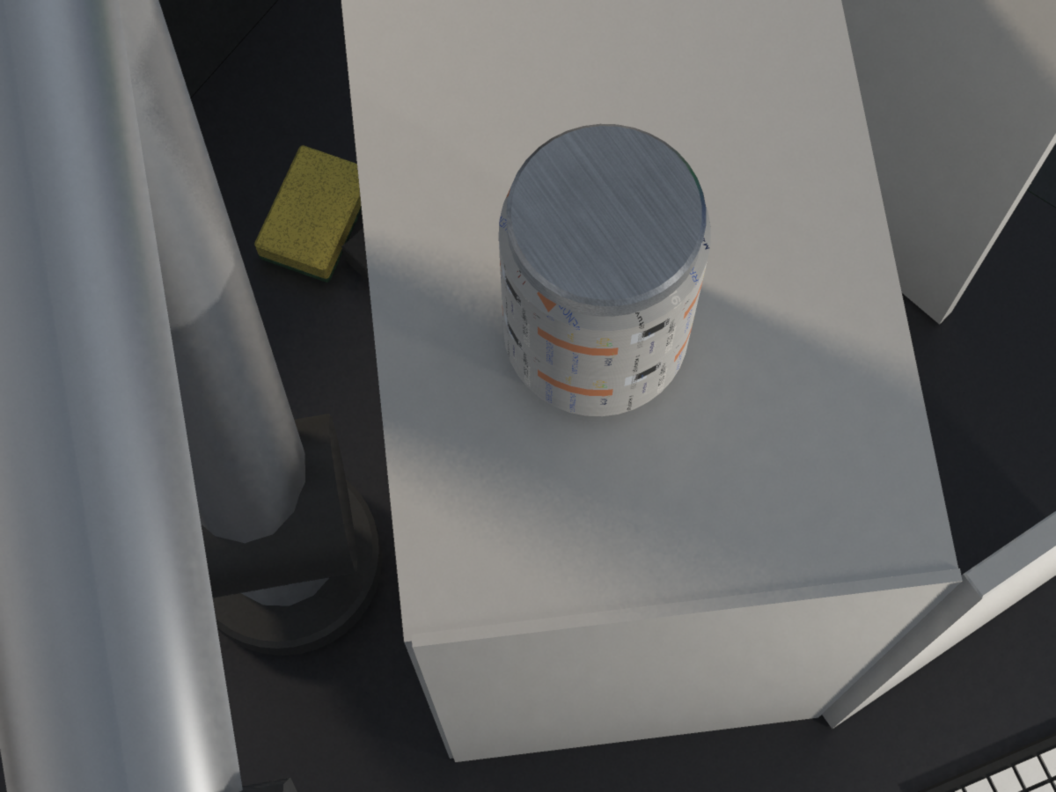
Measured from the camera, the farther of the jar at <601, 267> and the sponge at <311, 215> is the sponge.
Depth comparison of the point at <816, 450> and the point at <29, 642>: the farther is the point at <816, 450>.
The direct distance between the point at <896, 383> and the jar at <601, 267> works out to 0.200 m.
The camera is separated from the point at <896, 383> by 0.818 m.
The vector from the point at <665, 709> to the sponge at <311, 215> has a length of 0.467 m.
